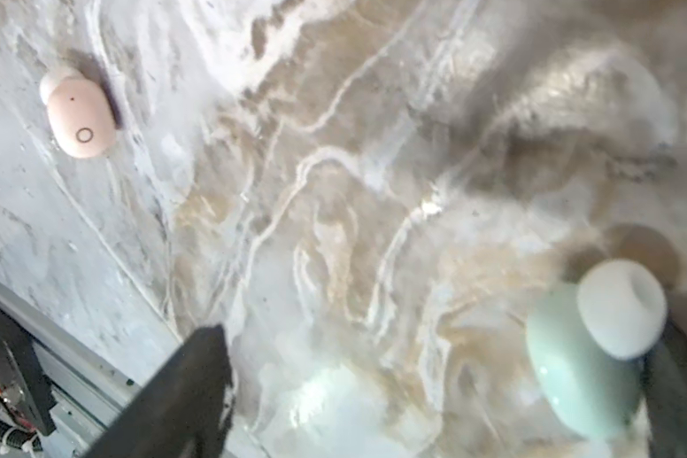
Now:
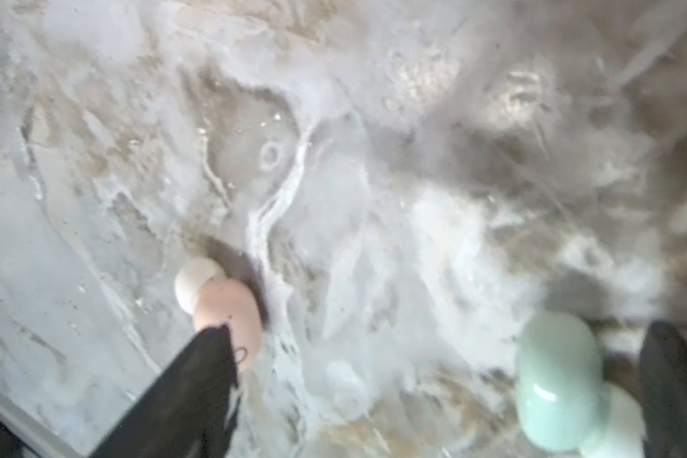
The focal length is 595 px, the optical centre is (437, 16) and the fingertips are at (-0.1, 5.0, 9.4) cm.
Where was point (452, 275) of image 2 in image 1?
[199, 5]
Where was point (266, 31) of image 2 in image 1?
out of view
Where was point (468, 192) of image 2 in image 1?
out of view
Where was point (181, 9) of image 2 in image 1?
out of view
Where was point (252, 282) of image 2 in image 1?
[102, 81]
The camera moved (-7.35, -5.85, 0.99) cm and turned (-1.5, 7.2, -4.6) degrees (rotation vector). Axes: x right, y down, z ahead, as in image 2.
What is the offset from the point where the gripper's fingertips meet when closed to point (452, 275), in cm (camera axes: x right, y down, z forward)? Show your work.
In image 1: (199, 5)
Lens distortion: small
Without the rotation = (199, 5) rotated by (1.5, -7.2, 4.6) degrees = (109, -35)
Disparity in x = 109 - 452 = -343 px
Pixels from centre = 109 - 437 = -328 px
Depth = (focal length · move right - pixels from centre · move ahead) / disparity = (595 · (-7.35) - (-328) · 0.99) / (-343) = (-4373.25 - (-324.72)) / (-343) = -4048.53 / (-343) = 11.8 cm
Right of the camera ≈ 0.3 cm
Down from the camera ≈ 4.8 cm
From the fingertips = (right, down, depth) - fingertips = (0.3, 4.8, 11.8) - (-0.1, 5.0, 9.4) = (0.4, -0.2, 2.4) cm
Between the fingers? no
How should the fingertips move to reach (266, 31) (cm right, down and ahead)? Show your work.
In image 1: out of view, so can't triangulate
Depth by eye ≈ 12.1 cm
Right of the camera = (x - centre x) · depth / focal length = (266 - 437) · 12.1 / 595 = -3.5 cm
Down from the camera = (y - centre y) · depth / focal length = (31 - 16) · 12.1 / 595 = 0.3 cm
From the fingertips = (right, down, depth) - fingertips = (-3.5, 0.3, 12.1) - (-0.1, 5.0, 9.4) = (-3.4, -4.7, 2.7) cm
Between the fingers? no
